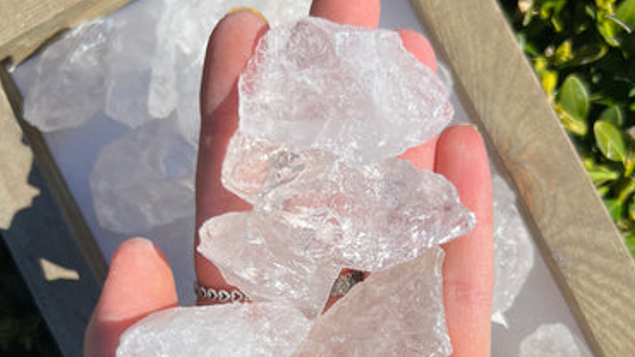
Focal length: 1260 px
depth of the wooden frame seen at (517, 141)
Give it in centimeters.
38.7 centimeters

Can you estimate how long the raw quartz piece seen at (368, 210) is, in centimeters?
6.1 centimeters

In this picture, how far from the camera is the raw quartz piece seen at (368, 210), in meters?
0.360 meters

